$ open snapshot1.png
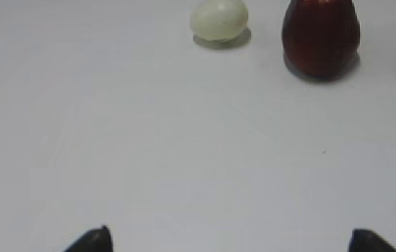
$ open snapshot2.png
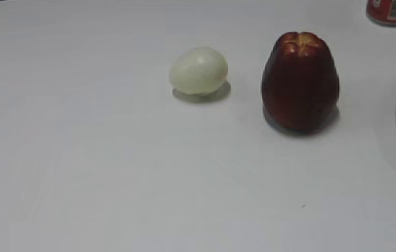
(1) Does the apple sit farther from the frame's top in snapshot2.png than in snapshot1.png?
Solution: yes
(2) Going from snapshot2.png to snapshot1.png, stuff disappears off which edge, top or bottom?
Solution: top
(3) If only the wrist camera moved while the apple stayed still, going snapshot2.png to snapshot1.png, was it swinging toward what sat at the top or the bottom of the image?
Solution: the bottom
